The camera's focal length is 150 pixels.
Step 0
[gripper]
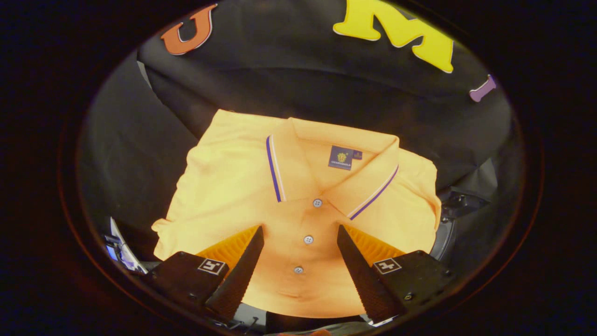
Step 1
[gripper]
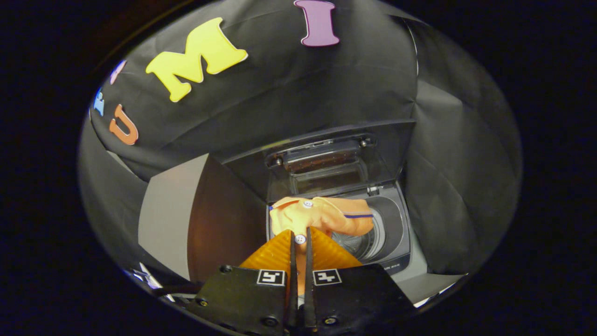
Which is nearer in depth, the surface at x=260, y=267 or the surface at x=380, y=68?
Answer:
The surface at x=260, y=267
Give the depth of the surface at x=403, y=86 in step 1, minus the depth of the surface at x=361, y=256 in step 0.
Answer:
12 inches
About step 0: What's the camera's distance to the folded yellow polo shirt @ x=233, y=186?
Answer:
Roughly 6 inches
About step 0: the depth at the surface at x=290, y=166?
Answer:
Roughly 6 inches
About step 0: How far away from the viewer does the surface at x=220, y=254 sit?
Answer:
Roughly 3 inches
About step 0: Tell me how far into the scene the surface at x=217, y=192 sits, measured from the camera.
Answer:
Roughly 6 inches
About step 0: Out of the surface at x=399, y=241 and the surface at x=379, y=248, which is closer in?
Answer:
The surface at x=379, y=248
